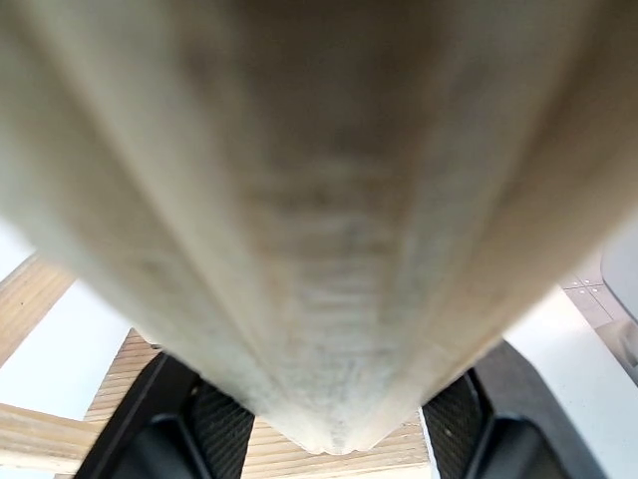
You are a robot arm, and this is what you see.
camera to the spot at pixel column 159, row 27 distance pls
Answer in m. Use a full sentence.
The spot at pixel column 159, row 27 sits 0.029 m from the camera.
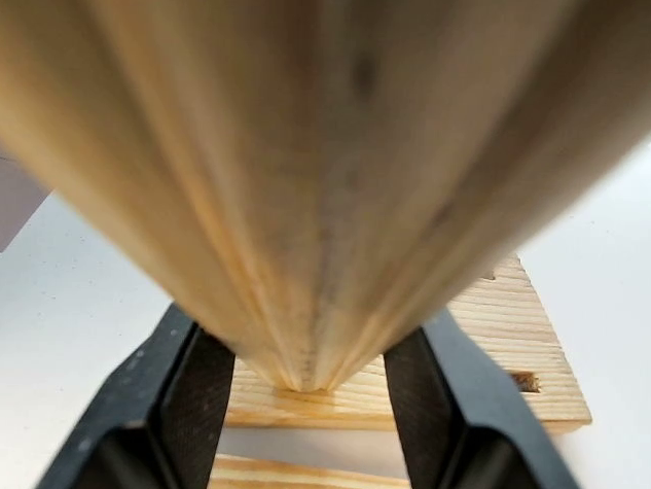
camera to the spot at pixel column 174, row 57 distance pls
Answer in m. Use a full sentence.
The spot at pixel column 174, row 57 sits 0.031 m from the camera.
